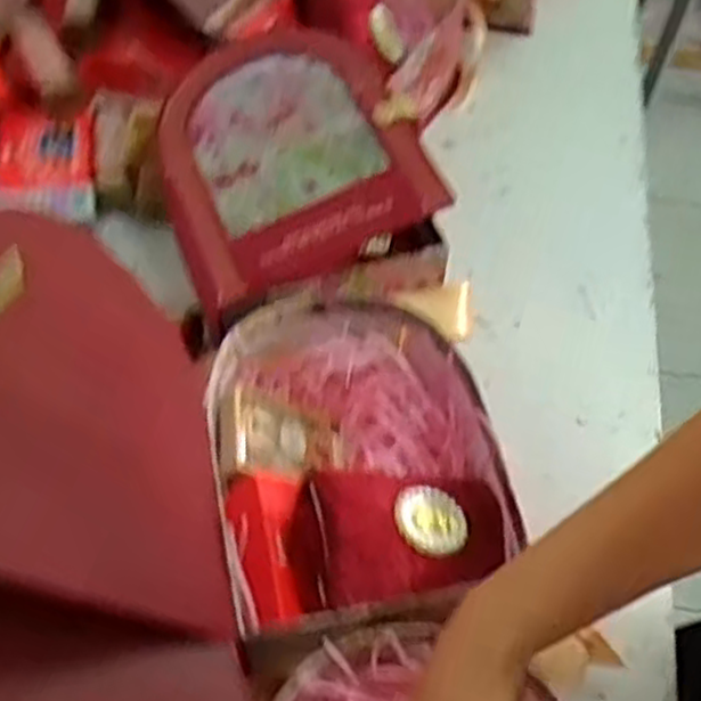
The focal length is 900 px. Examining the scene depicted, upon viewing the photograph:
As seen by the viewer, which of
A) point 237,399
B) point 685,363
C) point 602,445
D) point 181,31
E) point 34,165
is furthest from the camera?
point 685,363

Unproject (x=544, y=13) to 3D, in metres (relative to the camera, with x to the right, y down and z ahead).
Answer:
(0.198, -0.338, 0.949)

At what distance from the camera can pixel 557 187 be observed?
2.599ft

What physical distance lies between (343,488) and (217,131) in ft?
1.014

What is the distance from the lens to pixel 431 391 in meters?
0.610

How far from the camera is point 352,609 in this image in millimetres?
463

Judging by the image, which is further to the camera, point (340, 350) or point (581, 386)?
point (581, 386)

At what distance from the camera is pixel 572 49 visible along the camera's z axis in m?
0.931

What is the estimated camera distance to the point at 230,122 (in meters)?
0.678

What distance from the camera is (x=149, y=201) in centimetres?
74.5

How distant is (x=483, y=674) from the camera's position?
36.3cm

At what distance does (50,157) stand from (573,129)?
0.458 metres

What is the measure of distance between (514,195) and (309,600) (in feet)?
1.488

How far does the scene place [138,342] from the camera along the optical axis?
52.1 centimetres

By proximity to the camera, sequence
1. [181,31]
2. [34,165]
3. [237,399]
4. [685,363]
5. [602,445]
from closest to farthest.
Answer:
[237,399] → [602,445] → [34,165] → [181,31] → [685,363]

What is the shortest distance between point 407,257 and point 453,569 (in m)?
0.233

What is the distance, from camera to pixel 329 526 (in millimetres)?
485

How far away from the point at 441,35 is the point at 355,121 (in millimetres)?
266

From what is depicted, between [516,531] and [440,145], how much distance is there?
446 mm

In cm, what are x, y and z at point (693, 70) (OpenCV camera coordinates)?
(79.1, -63.7, 211.9)

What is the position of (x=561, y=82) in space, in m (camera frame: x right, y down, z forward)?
(0.204, -0.254, 0.891)

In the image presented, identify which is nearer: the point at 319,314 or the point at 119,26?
the point at 319,314

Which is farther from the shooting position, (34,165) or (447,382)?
(34,165)
